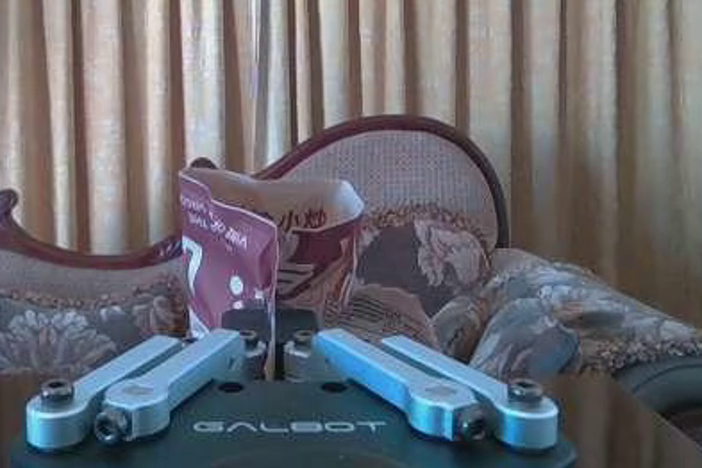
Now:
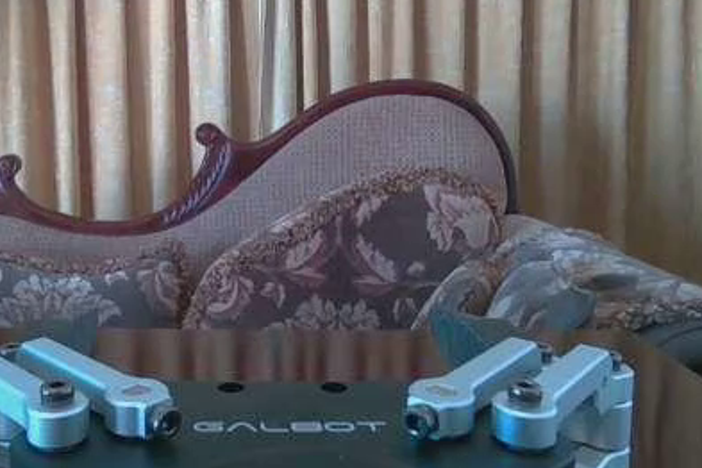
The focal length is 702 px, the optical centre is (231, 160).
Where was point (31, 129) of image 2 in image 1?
[28, 162]
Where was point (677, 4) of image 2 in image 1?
[663, 38]
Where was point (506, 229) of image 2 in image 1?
[496, 263]
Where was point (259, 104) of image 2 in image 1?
[254, 138]
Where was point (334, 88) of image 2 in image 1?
[328, 123]
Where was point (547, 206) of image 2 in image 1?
[539, 239]
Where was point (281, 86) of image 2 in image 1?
[275, 121]
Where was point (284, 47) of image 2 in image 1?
[278, 81]
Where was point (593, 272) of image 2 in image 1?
[580, 309]
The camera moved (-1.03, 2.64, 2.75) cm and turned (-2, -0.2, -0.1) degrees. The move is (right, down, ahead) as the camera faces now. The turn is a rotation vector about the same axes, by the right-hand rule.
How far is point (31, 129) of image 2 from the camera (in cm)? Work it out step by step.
Match in image 1: (28, 162)
Lens distortion: small
Corrected for the turn = (28, 162) rotated by (2, 0.2, 0.1) degrees = (31, 137)
Disparity in y = 137 - 129 = 8 px, too small to triangulate
Depth by eye ≈ 244.8 cm
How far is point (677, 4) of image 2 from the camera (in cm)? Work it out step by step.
Match in image 1: (663, 38)
Lens distortion: small
Corrected for the turn = (663, 38) rotated by (2, 0.2, 0.1) degrees = (670, 13)
Disparity in y = 13 - 4 = 9 px, too small to triangulate
Depth by eye ≈ 233.3 cm
